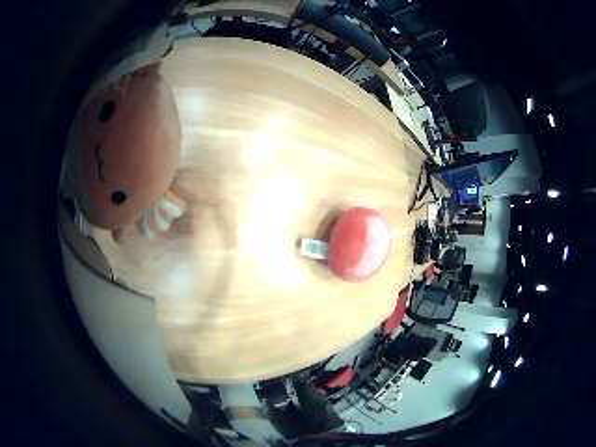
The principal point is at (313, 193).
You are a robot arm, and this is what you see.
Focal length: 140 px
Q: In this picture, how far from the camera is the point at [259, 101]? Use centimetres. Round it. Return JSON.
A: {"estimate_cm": 19}
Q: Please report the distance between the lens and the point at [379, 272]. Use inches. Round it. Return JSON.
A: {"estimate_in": 13}
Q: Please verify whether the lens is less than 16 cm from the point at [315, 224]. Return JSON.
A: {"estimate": false}
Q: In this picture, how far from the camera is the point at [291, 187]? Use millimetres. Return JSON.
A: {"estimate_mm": 214}
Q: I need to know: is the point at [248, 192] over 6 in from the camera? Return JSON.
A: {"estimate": true}
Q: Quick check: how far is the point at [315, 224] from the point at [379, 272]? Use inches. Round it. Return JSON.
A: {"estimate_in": 10}
